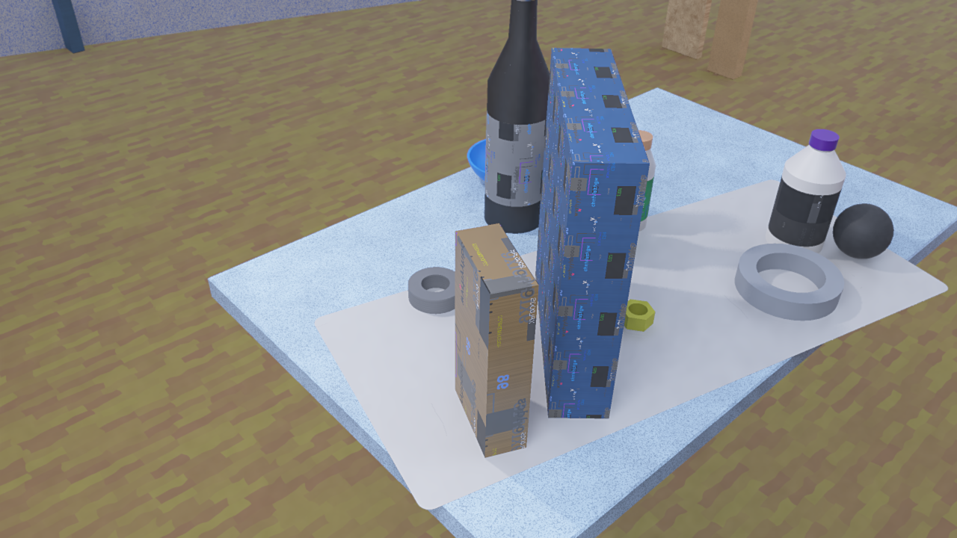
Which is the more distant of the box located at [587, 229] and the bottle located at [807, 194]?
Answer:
Comparing the box located at [587, 229] with the bottle located at [807, 194], the object at greater depth is the bottle.
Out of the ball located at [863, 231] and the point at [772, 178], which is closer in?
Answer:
Of the ball located at [863, 231] and the point at [772, 178], the lower depth value goes to the ball located at [863, 231].
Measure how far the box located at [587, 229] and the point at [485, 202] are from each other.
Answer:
A straight line from the box located at [587, 229] to the point at [485, 202] would be 39.6 centimeters long.
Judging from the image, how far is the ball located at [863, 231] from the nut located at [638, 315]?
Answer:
In the real scene, the ball located at [863, 231] and the nut located at [638, 315] are separated by 30.2 centimeters, point to point.
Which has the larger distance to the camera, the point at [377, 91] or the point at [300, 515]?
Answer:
In this photo, of the point at [377, 91] and the point at [300, 515], the more distant one is the point at [377, 91].
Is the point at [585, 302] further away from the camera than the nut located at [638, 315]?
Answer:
Nope.
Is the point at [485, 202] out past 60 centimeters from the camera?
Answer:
Yep.
